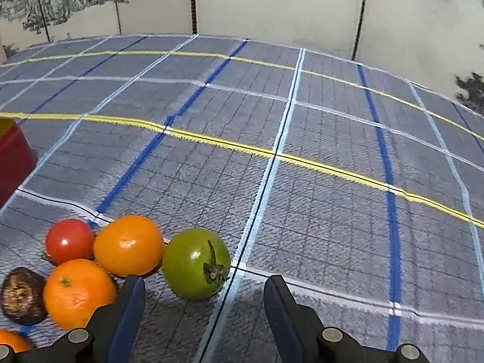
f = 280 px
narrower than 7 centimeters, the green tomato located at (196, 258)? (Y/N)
Y
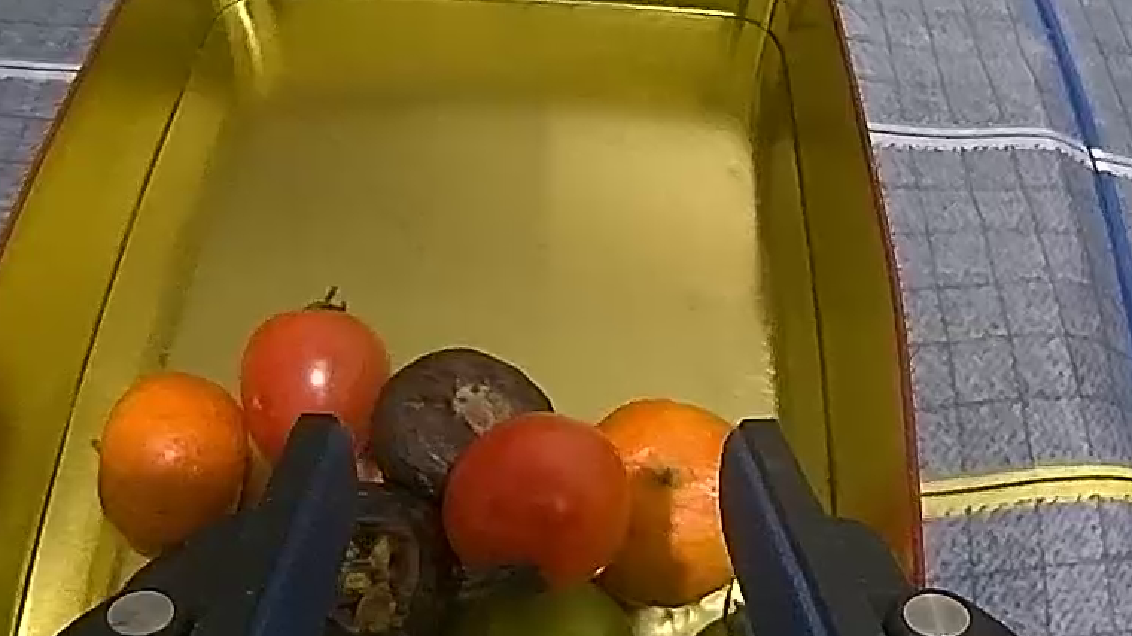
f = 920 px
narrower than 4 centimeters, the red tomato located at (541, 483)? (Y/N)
Y
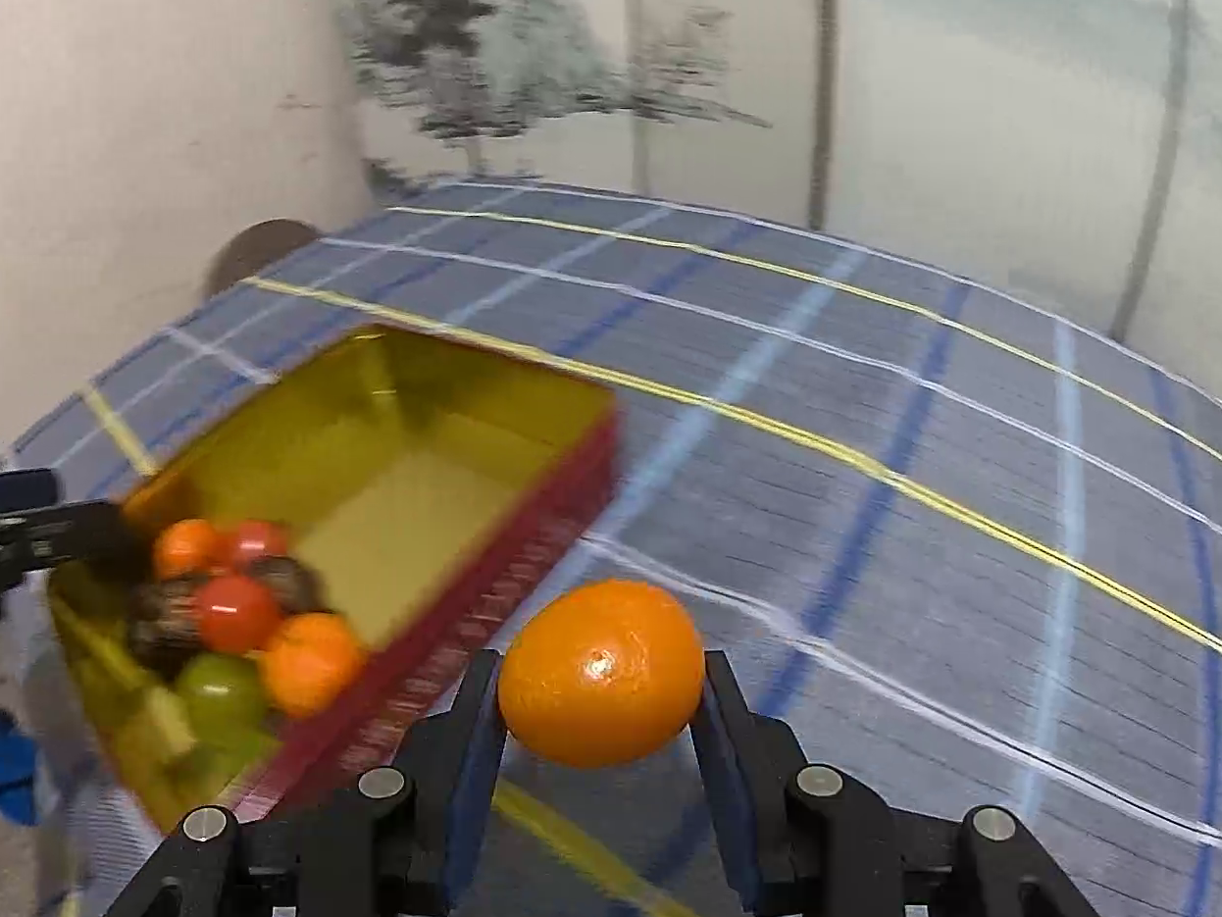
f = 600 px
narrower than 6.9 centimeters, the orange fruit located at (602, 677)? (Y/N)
Y
